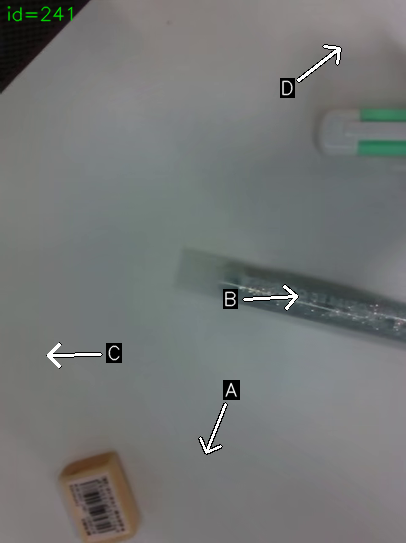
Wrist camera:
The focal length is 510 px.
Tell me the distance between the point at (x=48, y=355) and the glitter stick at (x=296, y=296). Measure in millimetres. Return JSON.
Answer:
{"value_mm": 101}
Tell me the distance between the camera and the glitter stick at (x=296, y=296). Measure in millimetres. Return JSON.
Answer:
{"value_mm": 184}
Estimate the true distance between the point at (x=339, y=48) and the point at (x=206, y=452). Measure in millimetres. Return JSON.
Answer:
{"value_mm": 159}
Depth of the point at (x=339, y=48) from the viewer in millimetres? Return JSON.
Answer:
{"value_mm": 179}
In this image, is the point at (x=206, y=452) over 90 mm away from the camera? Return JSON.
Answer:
{"value": true}
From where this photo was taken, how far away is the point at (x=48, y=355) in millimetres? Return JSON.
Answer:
{"value_mm": 205}
